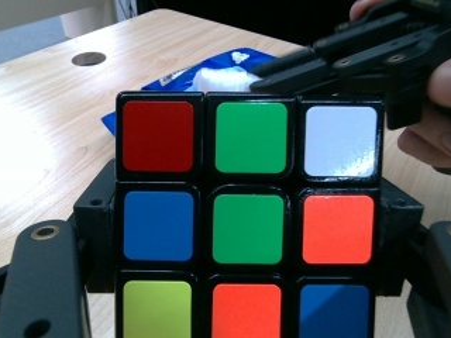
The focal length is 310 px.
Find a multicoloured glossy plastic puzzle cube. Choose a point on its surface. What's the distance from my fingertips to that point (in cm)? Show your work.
Where the fingertips would meet: at (226, 174), depth ~ 11.2 cm
Multicoloured glossy plastic puzzle cube: at (248, 168), depth ~ 7.3 cm
Ahead = object depth - fingertip depth = 7.3 - 11.2 = -3.9 cm
Right of the fingertips ~ 0.2 cm
Down from the fingertips ~ -0.2 cm
Straight-line distance = sqrt(ahead**2 + right**2 + down**2) = sqrt((-3.9)**2 + 0.2**2 + (-0.2)**2) = 3.9 cm
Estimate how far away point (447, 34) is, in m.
0.137
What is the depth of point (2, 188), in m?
0.262
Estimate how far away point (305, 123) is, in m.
0.072
